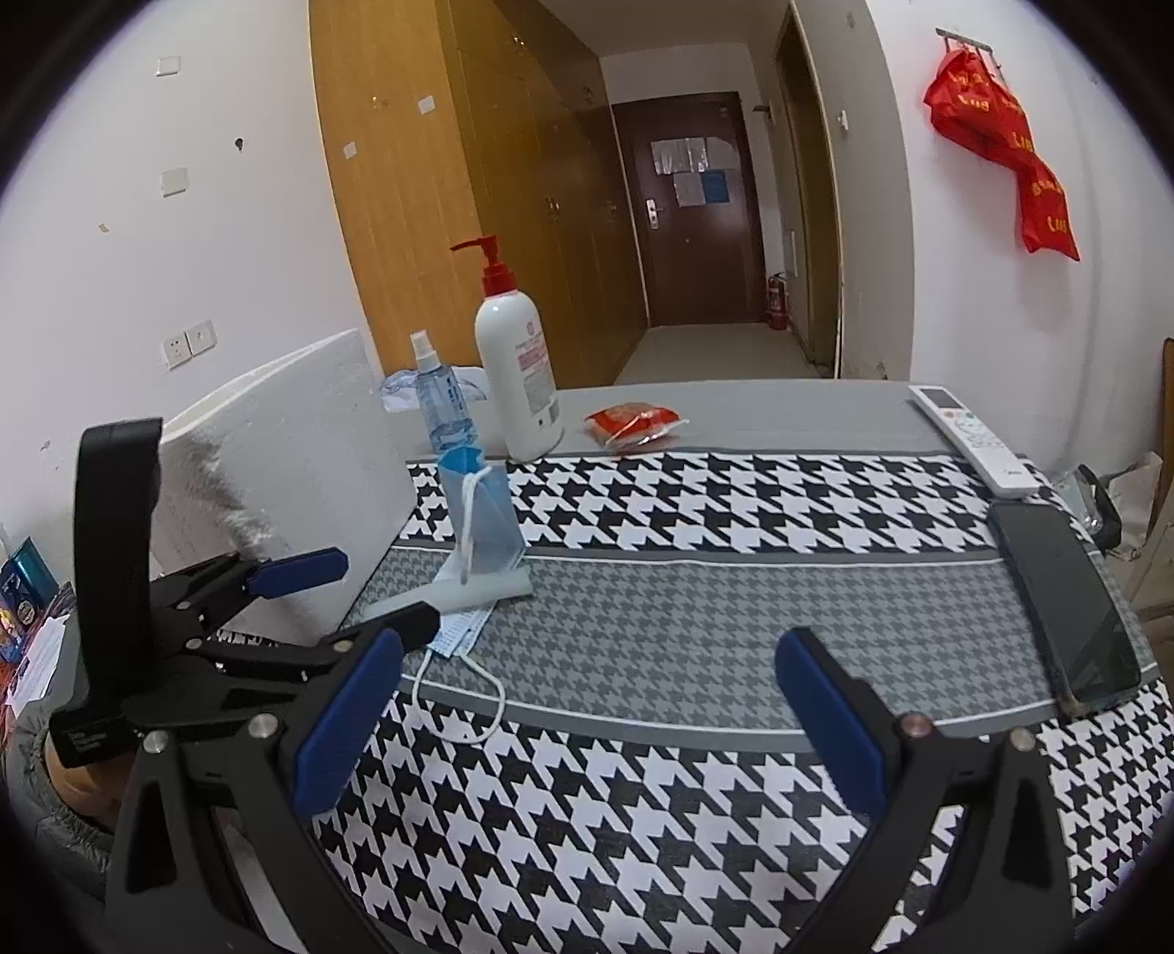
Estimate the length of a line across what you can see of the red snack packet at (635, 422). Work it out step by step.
Real size ~ 7.5 cm
Edge pixels: (593, 435), (674, 412)
Size in pixels = sqrt((674 - 593)**2 + (435 - 412)**2) = 84 px
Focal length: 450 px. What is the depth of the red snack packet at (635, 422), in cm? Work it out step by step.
Depth = focal length * real size / size in pixels = 450 * 7.5 / 84 = 40.2 cm
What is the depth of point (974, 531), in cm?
21.6
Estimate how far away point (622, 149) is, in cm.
284.3
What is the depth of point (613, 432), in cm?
37.7
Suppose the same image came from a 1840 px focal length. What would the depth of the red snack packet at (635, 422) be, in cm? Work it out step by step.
Depth = focal length * real size / size in pixels = 1840 * 7.5 / 84 = 164.3 cm
